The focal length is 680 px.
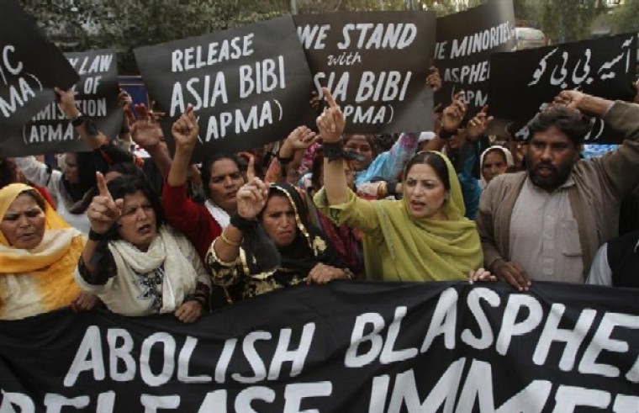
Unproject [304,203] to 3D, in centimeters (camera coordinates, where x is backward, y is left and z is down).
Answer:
(-319, 7, -1)

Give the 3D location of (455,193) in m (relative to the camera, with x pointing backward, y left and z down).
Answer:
(-3.18, -0.63, -0.06)

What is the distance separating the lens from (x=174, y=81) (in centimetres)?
359

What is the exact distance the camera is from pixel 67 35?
48.0ft

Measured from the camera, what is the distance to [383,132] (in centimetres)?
379

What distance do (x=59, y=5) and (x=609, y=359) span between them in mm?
13971

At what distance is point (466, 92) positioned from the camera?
14.1 ft

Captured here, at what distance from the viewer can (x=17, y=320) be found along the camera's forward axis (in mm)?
3123

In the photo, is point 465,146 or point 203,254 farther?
point 465,146

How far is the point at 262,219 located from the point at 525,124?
1.74 m

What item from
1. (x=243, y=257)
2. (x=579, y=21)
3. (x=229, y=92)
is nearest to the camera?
(x=243, y=257)

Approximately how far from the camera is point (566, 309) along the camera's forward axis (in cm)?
285

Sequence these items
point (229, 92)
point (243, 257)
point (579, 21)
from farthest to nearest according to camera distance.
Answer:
point (579, 21) → point (229, 92) → point (243, 257)

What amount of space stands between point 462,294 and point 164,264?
4.38 feet

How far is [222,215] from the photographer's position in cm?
355

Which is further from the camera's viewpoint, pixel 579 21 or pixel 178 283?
pixel 579 21

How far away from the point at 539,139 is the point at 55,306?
2405 millimetres

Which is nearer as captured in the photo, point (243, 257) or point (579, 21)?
point (243, 257)

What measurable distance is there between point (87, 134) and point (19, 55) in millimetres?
599

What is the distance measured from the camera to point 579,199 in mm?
3127

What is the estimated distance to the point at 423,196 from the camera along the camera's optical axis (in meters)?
3.11

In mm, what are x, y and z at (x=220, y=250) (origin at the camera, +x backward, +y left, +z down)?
(-2826, 410, 182)

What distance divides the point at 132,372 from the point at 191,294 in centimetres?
44
